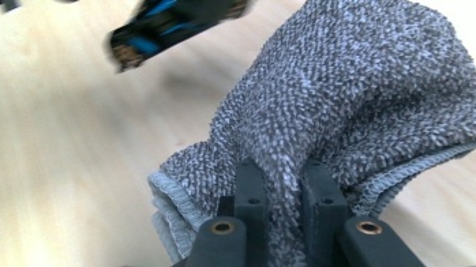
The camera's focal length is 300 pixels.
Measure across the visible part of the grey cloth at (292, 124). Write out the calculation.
Physical size ≈ 7.6 cm
Opposite edges: (242, 78), (384, 208)
Size in the image = sqrt((384 - 242)^2 + (208 - 78)^2) = 193 px
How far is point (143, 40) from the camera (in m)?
0.187
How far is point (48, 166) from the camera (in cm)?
23.6
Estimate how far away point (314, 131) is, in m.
0.091
